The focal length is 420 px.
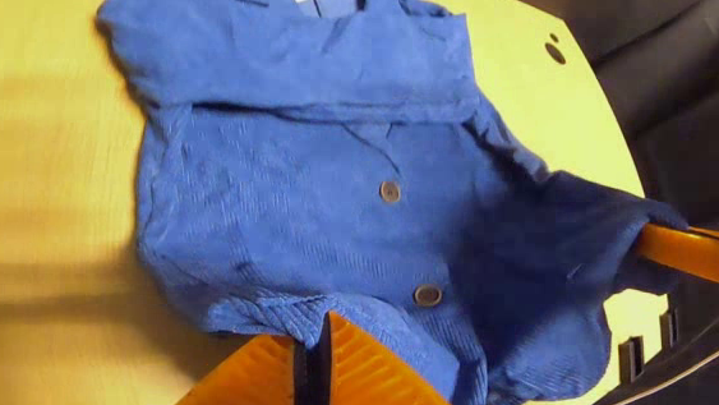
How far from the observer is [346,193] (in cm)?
34.9

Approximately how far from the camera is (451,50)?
1.509 feet

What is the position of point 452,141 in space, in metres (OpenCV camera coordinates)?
(0.100, -0.073, 0.422)

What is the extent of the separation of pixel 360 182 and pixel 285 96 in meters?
0.11

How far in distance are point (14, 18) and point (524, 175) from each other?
597 mm

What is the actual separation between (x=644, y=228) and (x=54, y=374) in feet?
1.53

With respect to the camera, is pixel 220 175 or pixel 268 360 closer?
pixel 268 360

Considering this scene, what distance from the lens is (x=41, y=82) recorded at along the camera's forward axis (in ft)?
0.91

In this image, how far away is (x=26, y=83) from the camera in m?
0.27

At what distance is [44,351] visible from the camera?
215 millimetres

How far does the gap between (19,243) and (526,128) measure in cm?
59.4

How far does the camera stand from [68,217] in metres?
0.26

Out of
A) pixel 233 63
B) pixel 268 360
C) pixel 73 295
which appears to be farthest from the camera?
pixel 233 63

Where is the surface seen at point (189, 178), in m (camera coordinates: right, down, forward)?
(-0.129, -0.020, 0.291)

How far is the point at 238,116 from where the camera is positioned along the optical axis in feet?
1.08

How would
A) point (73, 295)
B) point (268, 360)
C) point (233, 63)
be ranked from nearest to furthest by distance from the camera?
point (268, 360), point (73, 295), point (233, 63)

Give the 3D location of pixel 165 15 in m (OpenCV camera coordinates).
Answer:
(-0.177, -0.199, 0.313)

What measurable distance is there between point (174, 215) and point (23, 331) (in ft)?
0.54

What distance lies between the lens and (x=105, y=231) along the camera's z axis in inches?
10.50

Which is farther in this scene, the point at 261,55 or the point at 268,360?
the point at 261,55

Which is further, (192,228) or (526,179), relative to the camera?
(526,179)

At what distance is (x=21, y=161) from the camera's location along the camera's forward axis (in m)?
0.25

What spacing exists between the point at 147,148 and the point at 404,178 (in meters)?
0.23
